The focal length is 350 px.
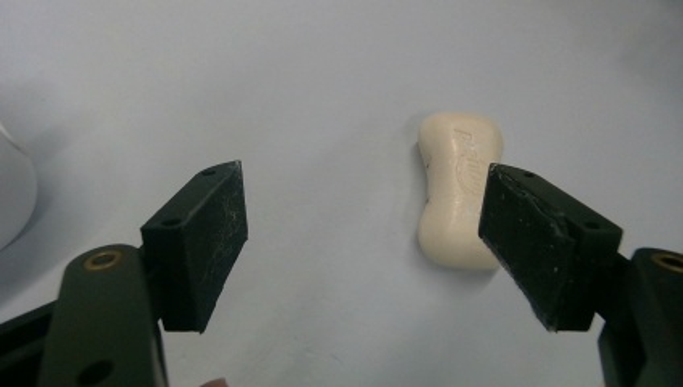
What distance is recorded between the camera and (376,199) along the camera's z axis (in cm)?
21.1

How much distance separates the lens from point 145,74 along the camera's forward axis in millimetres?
229

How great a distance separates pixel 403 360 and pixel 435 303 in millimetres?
34

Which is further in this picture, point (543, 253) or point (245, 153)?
point (245, 153)

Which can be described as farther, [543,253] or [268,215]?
[268,215]

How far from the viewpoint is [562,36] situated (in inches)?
10.70

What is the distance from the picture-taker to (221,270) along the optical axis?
0.286 feet

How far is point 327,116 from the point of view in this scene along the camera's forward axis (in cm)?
22.8

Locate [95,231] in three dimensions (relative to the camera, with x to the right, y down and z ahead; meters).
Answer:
(-0.135, 0.021, 0.191)

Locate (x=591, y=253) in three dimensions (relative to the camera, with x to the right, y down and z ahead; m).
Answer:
(0.051, 0.012, 0.070)

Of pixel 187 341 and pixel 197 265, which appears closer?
pixel 197 265

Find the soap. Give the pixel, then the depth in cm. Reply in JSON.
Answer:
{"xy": [458, 187], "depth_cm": 18.4}

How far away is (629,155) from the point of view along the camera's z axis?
0.784ft

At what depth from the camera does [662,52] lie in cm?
27.6

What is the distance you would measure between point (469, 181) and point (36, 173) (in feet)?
0.801

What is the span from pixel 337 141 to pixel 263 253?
8.3 cm

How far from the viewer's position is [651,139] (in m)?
0.245

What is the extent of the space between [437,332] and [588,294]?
126mm
